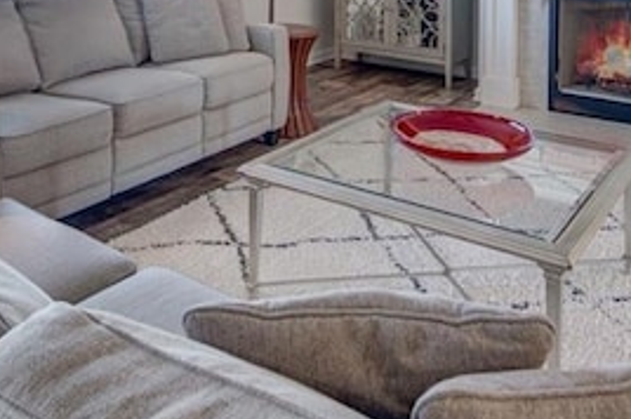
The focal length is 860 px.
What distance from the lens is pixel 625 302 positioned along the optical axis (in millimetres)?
2881

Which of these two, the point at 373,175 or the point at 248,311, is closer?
the point at 248,311

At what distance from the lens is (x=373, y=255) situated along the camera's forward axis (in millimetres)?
3262

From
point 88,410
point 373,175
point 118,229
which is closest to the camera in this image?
point 88,410

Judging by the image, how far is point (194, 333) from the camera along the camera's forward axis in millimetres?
979

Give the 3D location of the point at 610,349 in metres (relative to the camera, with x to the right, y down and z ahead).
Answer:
(0.86, 0.40, 2.58)

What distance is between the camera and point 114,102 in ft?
11.6

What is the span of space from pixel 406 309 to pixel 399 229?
257 centimetres

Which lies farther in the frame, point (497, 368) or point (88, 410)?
point (497, 368)

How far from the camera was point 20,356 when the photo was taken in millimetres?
822

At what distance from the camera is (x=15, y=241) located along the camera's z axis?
2.03 metres

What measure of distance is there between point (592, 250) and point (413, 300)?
2502 mm

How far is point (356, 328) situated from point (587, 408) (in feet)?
0.81

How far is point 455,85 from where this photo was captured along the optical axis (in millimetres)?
6266

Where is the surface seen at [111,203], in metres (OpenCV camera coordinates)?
(-0.89, -0.03, 3.75)

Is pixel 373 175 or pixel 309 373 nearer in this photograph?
pixel 309 373

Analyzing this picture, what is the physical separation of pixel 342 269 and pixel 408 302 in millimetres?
2187

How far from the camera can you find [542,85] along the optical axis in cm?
554

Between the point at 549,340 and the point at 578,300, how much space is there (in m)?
2.08

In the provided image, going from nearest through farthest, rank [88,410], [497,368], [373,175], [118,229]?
[88,410] < [497,368] < [373,175] < [118,229]

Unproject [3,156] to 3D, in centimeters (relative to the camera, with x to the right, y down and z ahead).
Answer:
(-112, -19, 306)

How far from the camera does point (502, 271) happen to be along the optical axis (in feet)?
10.3

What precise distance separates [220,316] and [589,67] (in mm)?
4931
